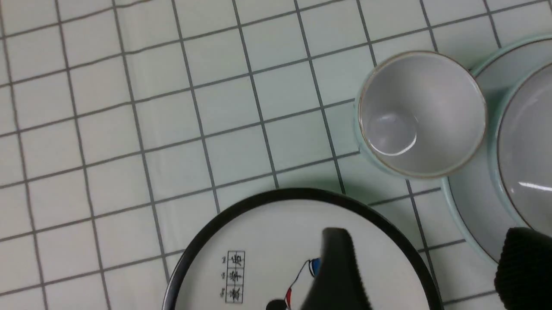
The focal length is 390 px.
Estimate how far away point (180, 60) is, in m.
0.312
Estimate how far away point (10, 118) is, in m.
0.313
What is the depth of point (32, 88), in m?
0.315
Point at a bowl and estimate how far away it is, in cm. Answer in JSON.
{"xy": [420, 106], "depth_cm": 28.9}
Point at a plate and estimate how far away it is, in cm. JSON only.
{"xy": [484, 220], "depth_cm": 27.8}
